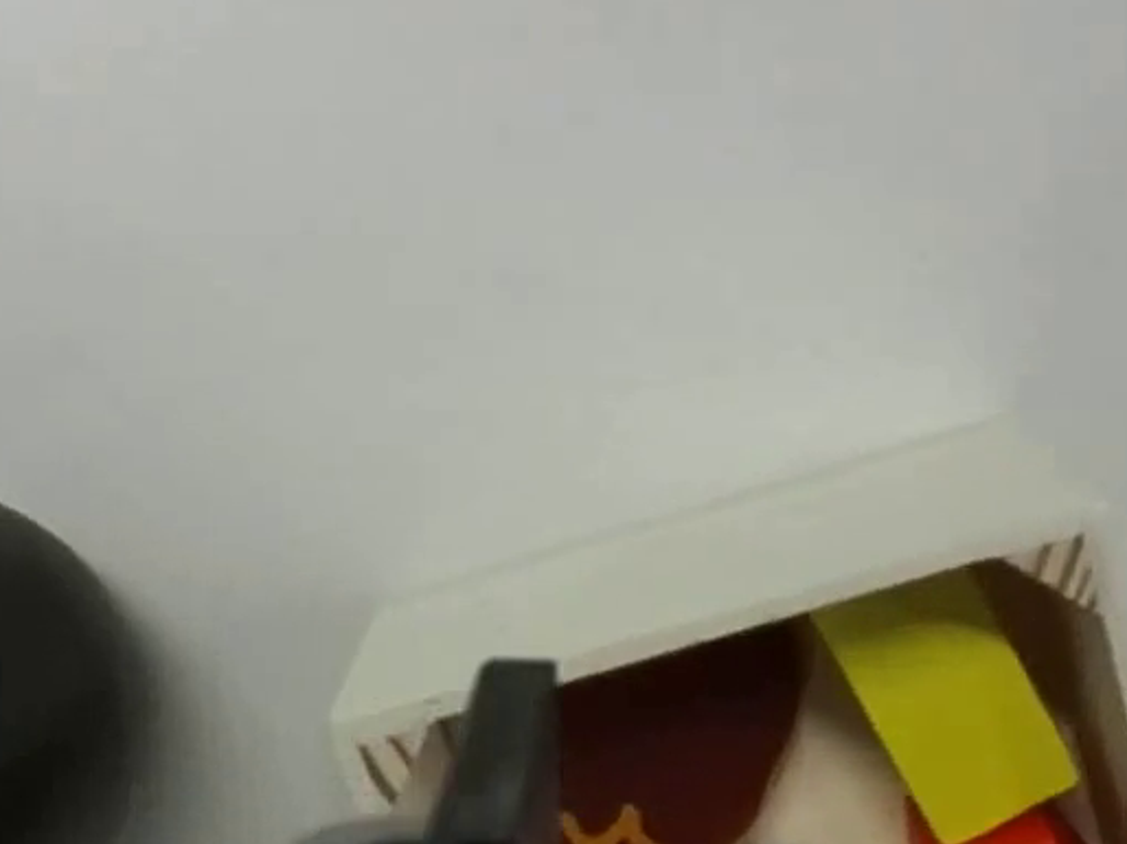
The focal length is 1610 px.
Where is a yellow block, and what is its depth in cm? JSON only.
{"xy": [917, 645], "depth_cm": 29.9}
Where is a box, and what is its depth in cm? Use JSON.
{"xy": [965, 503], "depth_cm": 28.6}
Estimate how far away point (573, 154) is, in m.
0.30
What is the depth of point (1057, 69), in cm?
29.4
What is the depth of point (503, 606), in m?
0.30
